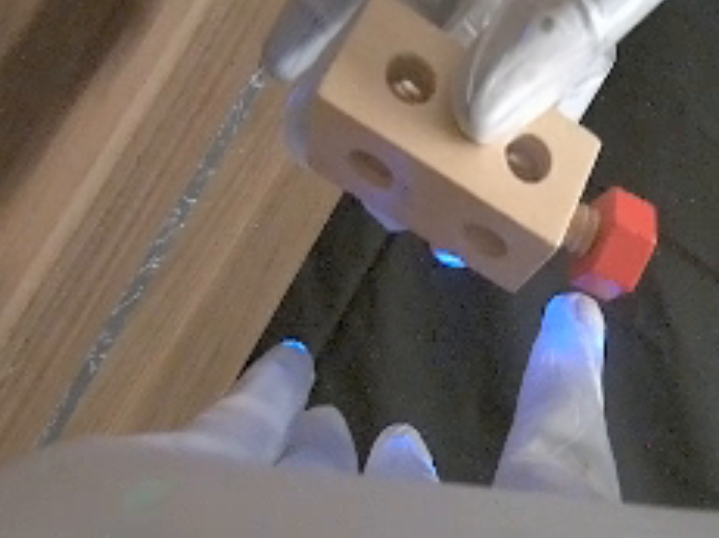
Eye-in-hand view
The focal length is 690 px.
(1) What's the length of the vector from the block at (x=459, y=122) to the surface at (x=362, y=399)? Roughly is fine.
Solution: 467 millimeters
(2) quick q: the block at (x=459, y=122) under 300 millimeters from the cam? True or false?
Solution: True
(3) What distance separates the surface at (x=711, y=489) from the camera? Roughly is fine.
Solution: 591 millimeters
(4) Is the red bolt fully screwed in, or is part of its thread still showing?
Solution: Part of its thread is showing
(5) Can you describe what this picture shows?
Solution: Pale robotic fingers, some glowing blue at the tips, are around a wooden block with holes and a red hex-headed bolt in its end, above a dark cloth and a wood-grain surface.
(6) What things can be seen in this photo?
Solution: Wooden block, red bolt, robot fingers, wooden surface, black cloth
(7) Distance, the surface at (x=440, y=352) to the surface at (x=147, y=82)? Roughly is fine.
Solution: 379 millimeters
